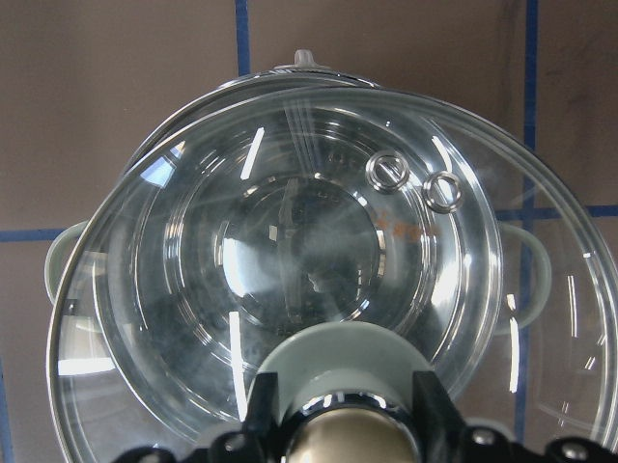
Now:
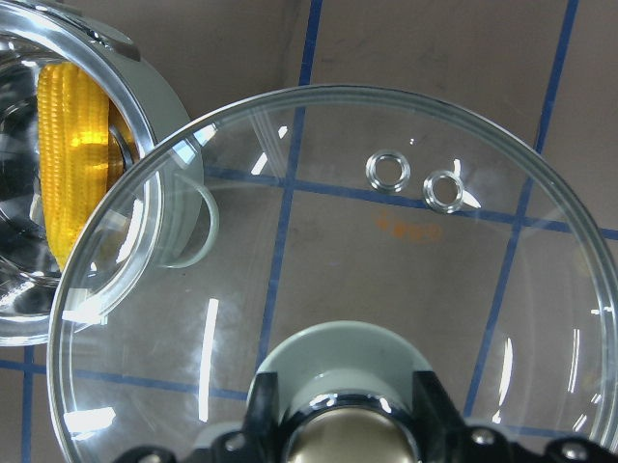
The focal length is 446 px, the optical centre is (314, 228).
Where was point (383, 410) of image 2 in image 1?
moved
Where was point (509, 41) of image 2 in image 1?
out of view
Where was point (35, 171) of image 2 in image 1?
hidden
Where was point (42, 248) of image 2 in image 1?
hidden
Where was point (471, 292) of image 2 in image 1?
out of view
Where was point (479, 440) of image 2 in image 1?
on the gripper
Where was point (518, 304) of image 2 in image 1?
out of view
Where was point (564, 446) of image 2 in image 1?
on the gripper
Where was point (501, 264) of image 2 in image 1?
out of view
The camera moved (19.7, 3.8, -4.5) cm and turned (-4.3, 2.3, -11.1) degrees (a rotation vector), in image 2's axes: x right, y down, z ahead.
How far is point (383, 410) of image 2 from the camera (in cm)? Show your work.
Match in image 1: it moved, so can't triangulate
Depth ≈ 13.0 cm
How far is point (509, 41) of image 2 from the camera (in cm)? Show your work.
Match in image 1: out of view, so can't triangulate
Depth ≈ 41.7 cm
